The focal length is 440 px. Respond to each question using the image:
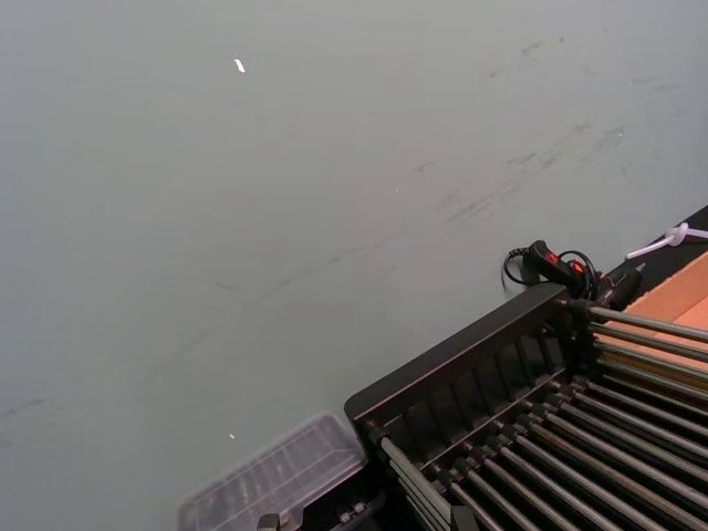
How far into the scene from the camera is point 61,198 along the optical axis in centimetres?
34.0

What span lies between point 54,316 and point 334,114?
29.3 centimetres

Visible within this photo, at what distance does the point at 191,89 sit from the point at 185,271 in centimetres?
15.1

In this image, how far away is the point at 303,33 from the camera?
13.93 inches

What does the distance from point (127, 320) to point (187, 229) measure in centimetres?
9.6

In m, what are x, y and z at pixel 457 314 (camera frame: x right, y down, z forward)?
(0.113, 0.056, 0.500)

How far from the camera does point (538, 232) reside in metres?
0.520

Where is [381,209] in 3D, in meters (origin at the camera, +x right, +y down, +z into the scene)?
(0.023, -0.055, 0.432)

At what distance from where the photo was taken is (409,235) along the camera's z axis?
1.485ft

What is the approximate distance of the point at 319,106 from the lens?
38.0 cm

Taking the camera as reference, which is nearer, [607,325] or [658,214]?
[607,325]

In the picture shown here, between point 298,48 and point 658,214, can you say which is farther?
point 658,214

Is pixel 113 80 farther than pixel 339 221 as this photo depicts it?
No

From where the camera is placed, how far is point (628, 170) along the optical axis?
0.552 m

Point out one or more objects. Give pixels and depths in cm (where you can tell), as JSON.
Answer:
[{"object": "glue gun", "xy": [558, 266], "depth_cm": 48.7}, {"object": "black box", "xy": [530, 408], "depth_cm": 40.8}, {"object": "clear plastic case", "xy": [270, 480]}]

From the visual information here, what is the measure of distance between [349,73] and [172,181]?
176mm

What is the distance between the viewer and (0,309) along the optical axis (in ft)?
1.152

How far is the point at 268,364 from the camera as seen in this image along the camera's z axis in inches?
16.97
